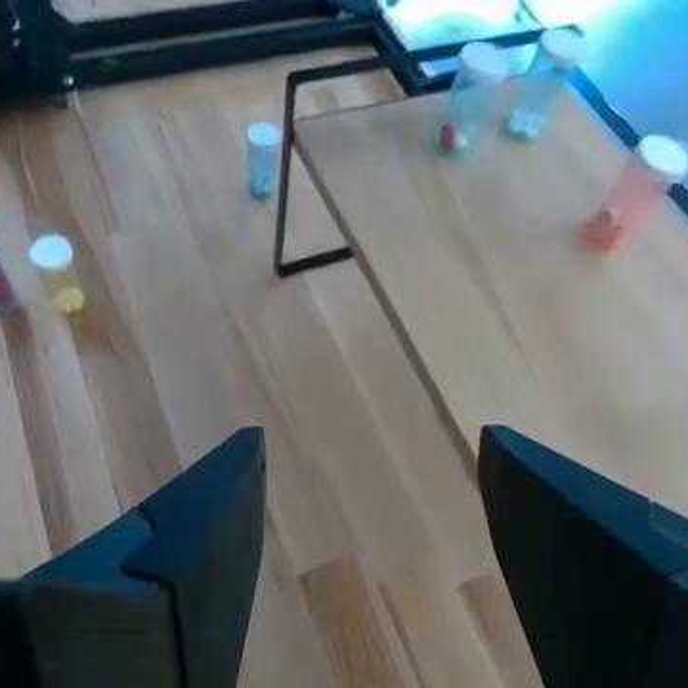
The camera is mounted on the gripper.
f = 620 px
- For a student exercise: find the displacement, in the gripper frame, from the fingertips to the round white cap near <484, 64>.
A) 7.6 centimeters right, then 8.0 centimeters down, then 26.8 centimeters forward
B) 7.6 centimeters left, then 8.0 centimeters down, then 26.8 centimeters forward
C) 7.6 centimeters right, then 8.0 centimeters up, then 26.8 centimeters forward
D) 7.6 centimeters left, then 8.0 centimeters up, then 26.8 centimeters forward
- C)
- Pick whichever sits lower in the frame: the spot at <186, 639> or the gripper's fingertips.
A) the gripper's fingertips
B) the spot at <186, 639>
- B)
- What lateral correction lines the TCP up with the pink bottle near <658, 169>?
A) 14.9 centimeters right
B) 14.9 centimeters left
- A)
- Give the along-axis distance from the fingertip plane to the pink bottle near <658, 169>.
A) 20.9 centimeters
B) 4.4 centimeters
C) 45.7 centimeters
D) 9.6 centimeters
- A)
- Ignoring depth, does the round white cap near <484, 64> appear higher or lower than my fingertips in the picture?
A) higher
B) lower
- A)
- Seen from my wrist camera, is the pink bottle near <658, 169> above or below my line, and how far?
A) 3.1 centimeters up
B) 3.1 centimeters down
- A)
